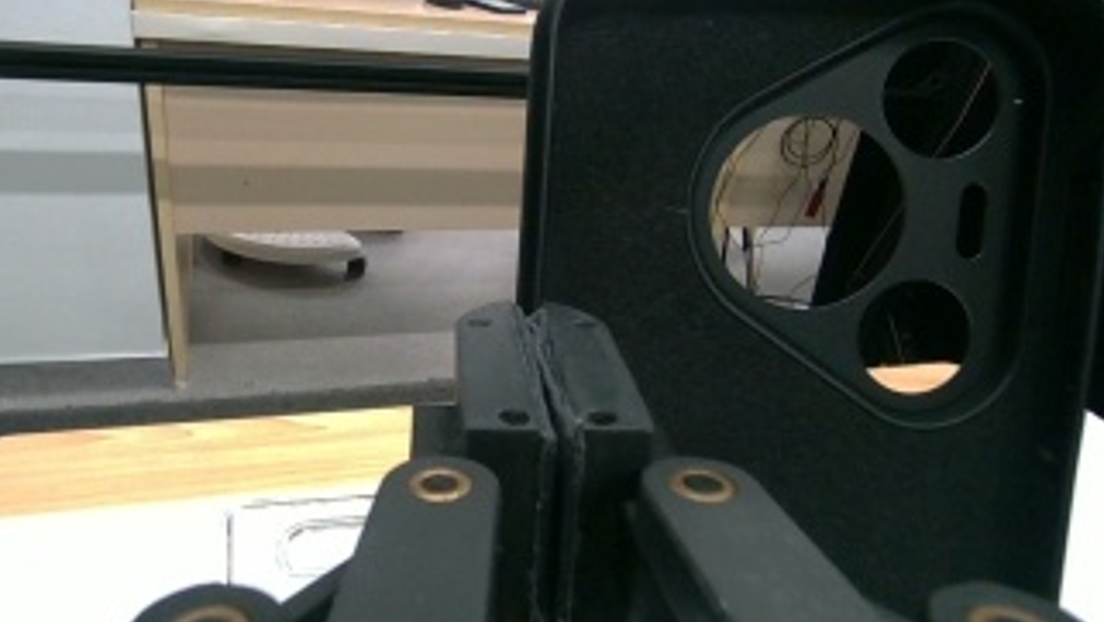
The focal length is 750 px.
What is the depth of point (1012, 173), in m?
0.154
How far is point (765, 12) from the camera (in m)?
0.139
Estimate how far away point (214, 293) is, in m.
1.891
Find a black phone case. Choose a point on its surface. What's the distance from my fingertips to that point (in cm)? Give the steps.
Where the fingertips would meet: pixel (512, 372), depth ≈ 11.4 cm
Black phone case: pixel (693, 42), depth ≈ 14.0 cm
Forward = object depth - fingertip depth = 14.0 - 11.4 = 2.6 cm
Right of the fingertips ≈ 3.6 cm
Down from the fingertips ≈ -6.0 cm
Total distance = √(forward² + right² + down²) = √(2.6² + 3.6² + (-6.0)²) = 7.5 cm
